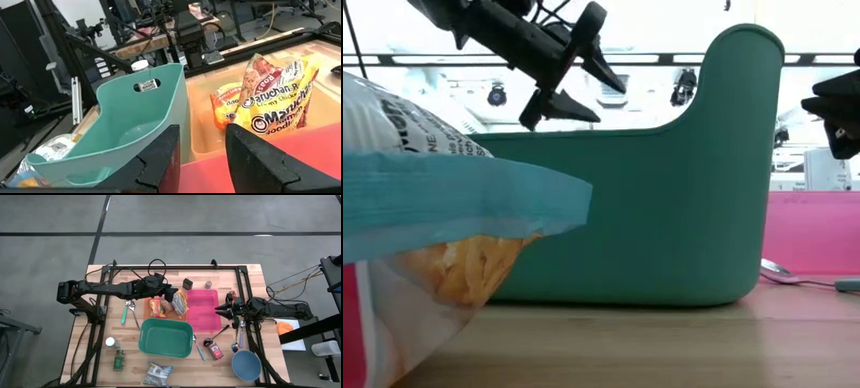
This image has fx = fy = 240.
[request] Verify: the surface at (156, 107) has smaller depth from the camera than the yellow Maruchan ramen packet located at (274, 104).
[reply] No.
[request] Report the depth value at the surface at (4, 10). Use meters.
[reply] About 3.25 meters.
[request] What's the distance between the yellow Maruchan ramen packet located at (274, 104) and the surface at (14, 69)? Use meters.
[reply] About 3.55 meters.
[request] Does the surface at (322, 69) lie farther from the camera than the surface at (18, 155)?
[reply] No.
